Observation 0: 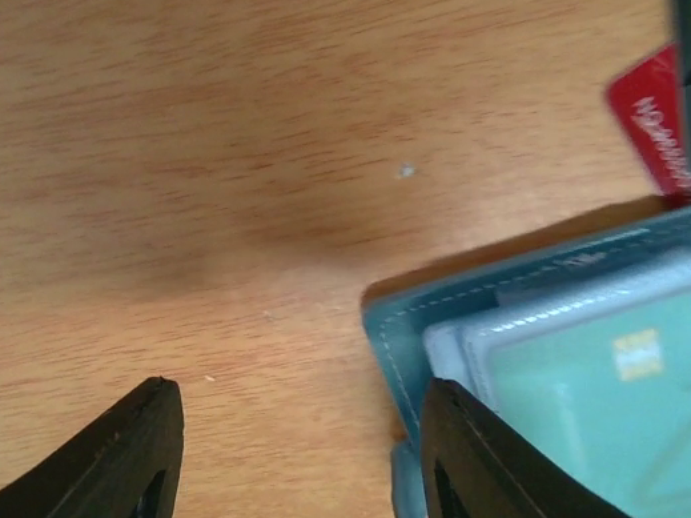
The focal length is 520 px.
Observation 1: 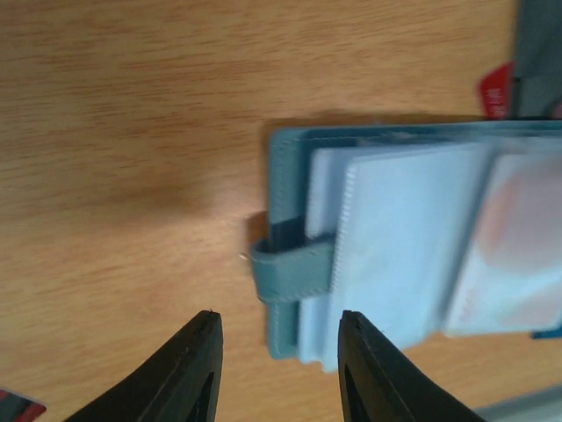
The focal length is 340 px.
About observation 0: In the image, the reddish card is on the right.
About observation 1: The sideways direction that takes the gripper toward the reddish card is right.
